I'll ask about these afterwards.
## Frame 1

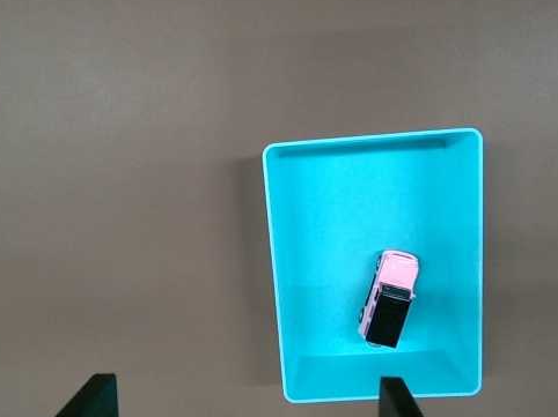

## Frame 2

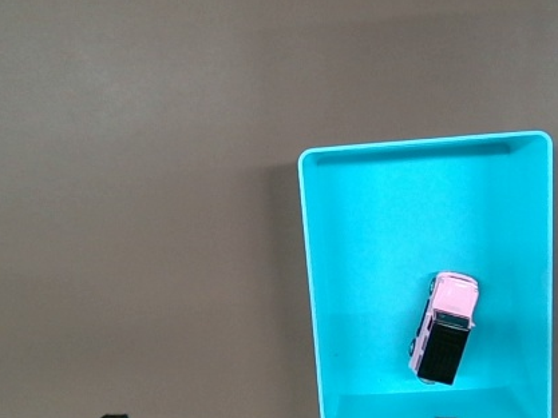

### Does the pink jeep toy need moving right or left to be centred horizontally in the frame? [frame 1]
Left.

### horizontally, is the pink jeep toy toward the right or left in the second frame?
Right.

